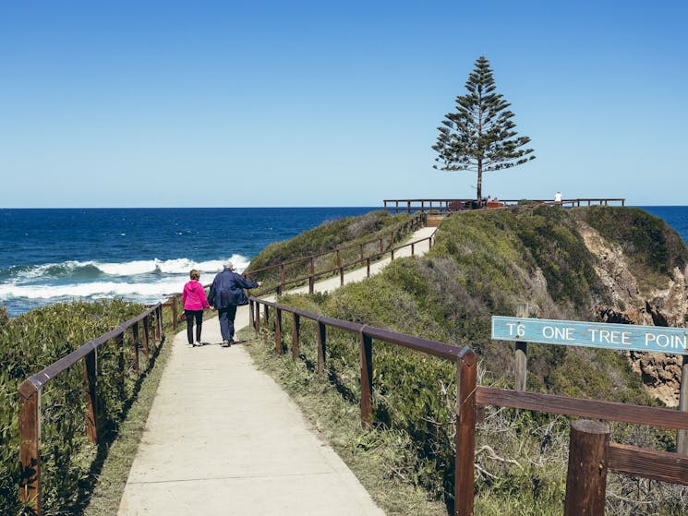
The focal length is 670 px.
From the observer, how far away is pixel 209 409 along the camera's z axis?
26.3 ft

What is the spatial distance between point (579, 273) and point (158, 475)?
35315 mm

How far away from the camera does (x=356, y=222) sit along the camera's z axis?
42.0m

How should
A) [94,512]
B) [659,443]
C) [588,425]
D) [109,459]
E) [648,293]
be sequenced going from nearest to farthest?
[588,425] → [94,512] → [109,459] → [659,443] → [648,293]

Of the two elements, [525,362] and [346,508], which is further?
[525,362]

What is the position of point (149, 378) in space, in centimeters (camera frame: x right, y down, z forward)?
(-296, 184, 1012)

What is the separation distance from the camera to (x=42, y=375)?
4.33 metres

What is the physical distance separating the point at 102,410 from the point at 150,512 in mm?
2138

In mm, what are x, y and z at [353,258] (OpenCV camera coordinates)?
(414, 0, 29859)

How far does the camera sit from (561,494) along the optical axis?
16.5ft

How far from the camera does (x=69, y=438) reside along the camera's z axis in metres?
5.15

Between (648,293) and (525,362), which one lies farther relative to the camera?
(648,293)

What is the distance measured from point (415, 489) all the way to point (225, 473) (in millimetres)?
1612

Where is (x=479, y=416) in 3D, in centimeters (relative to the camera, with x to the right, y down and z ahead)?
(90, 105, 441)

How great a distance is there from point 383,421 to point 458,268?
784 inches

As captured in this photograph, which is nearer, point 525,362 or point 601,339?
point 601,339

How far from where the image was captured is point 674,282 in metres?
44.3

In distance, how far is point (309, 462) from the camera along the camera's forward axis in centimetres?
592

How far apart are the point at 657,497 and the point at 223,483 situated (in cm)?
353

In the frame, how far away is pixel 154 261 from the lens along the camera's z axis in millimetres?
72562

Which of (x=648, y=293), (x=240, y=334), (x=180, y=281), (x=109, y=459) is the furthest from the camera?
(x=180, y=281)

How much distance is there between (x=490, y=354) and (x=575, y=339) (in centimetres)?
1547

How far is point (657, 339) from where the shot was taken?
5008 mm
